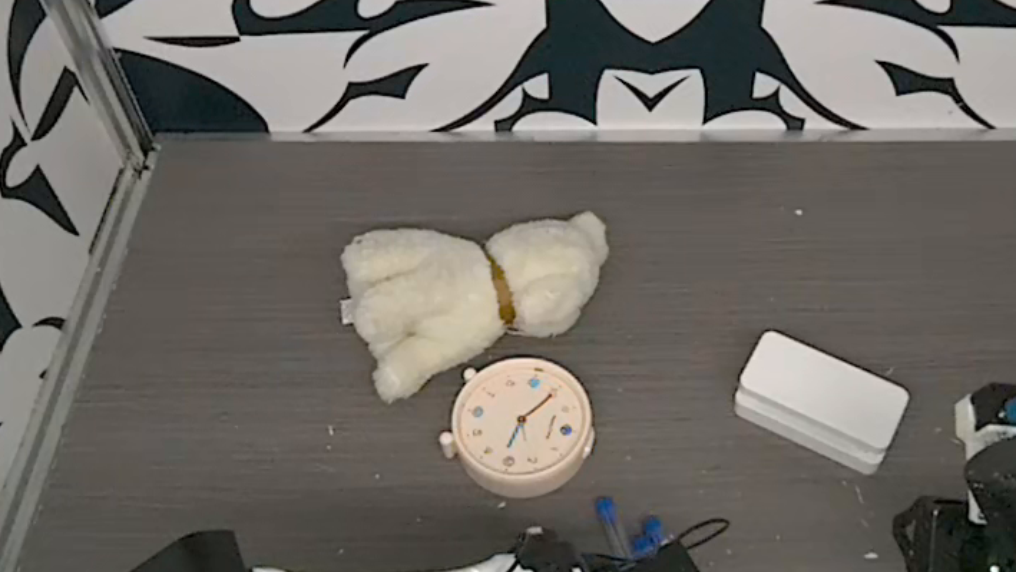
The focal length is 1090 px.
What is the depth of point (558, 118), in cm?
126.6
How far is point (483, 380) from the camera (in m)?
0.997
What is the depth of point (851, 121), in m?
1.271
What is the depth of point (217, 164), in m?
1.220
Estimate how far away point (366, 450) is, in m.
0.980
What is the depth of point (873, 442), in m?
0.945
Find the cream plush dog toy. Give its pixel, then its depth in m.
(422, 301), 0.965 m
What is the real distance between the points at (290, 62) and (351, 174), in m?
0.141
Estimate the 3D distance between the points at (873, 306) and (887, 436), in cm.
19.2
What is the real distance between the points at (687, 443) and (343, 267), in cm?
34.8
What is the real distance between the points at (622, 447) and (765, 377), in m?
0.144
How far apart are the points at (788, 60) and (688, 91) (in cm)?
11.6
